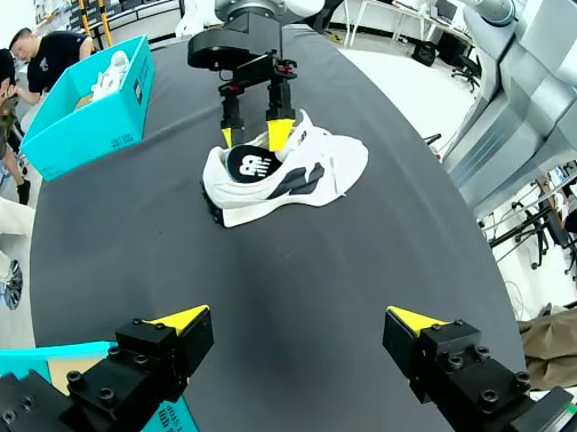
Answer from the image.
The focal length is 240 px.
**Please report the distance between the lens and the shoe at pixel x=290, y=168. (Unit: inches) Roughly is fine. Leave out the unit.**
13

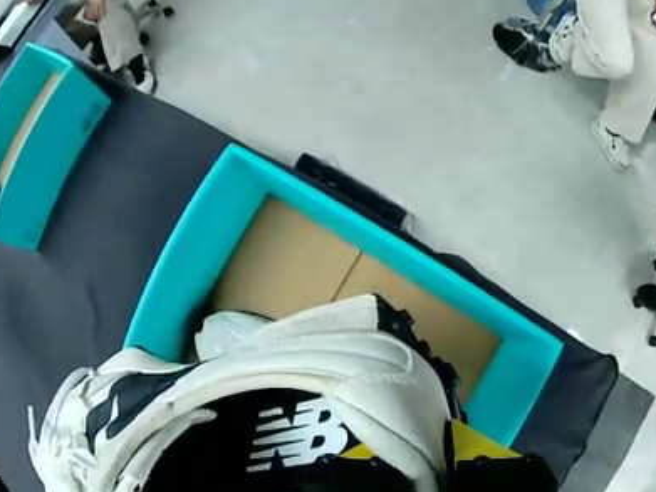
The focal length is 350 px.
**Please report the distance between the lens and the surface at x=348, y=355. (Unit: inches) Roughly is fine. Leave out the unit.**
4

